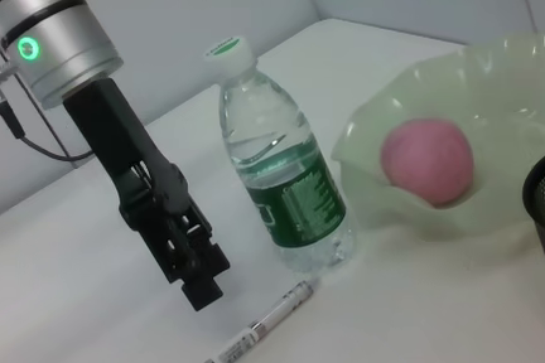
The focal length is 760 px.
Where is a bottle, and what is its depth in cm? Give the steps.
Position in the image: (268, 136)
Edge pixels: (220, 43), (331, 264)
Size in pixels = √((331 − 220)² + (264 − 43)²) = 247 px
True size ≈ 17.7 cm
Depth = focal length × true size / size in pixels = 760 × 17.7 / 247 = 54.5 cm
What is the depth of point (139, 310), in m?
0.600
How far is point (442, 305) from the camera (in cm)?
47.1
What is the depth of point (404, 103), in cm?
62.2
